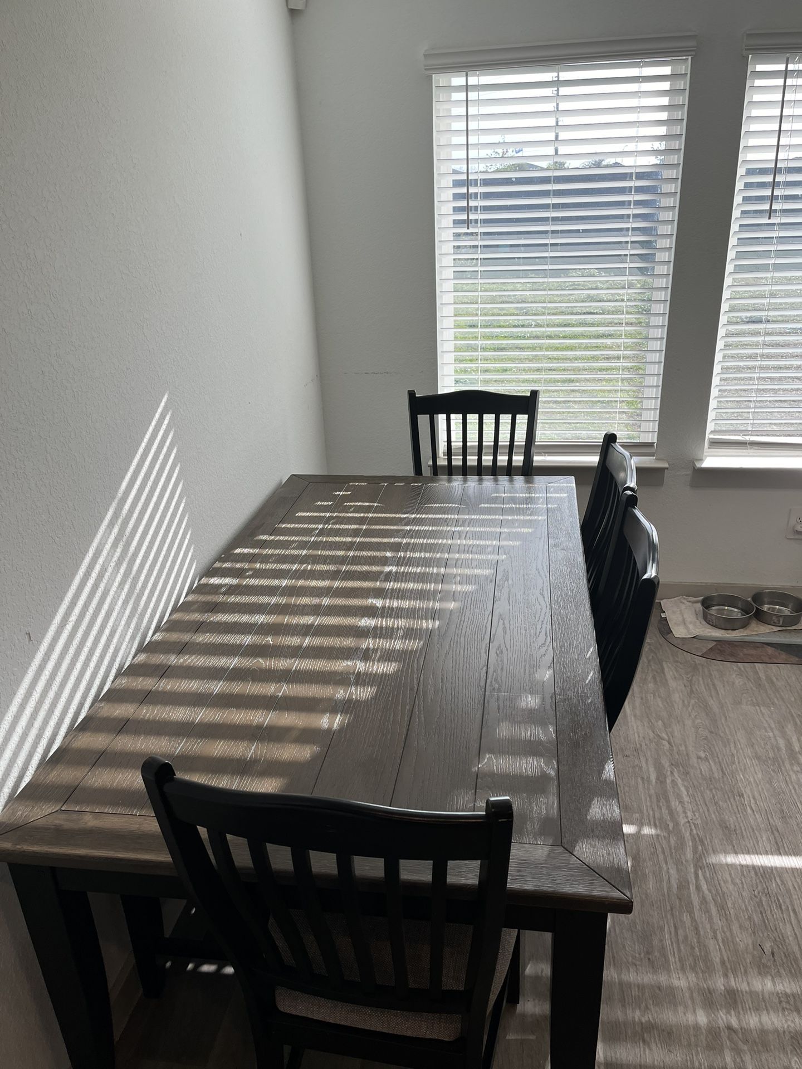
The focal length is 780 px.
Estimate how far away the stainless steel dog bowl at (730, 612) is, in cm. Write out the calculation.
Opposite edges: (700, 603), (754, 611)
Real size ≈ 22.1 cm
Size in pixels = √((754 - 700)² + (611 - 603)²) = 55 px
Depth = focal length · real size / size in pixels = 780 · 22.1 / 55 = 313.4 cm
